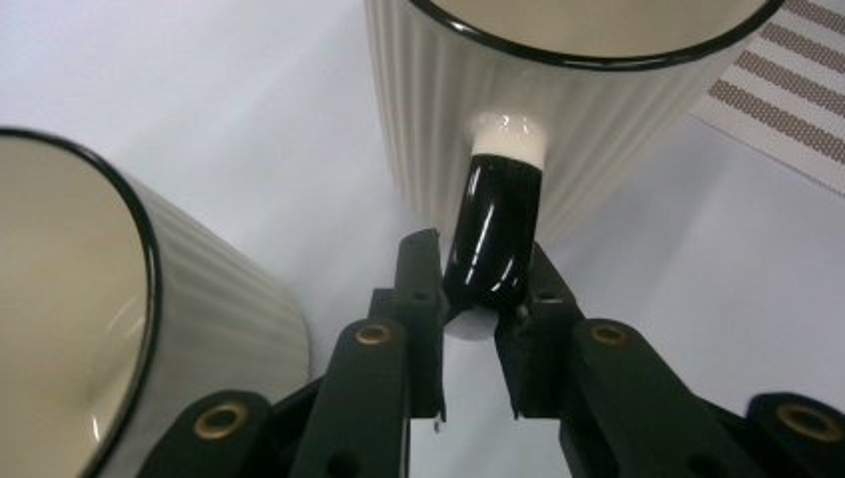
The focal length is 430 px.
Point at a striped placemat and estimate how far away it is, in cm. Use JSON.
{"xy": [772, 104], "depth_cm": 19.3}
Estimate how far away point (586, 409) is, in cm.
6.5
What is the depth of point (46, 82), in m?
0.220
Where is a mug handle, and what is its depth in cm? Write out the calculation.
Pixel: (489, 261)
Endpoints: (480, 306), (514, 115)
Size in the image = sqrt((514 - 480)^2 + (306 - 115)^2) = 194 px
Physical size ≈ 3.2 cm
Depth = focal length * physical size / size in the image = 430 * 3.2 / 194 = 7.1 cm
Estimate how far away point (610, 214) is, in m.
0.179
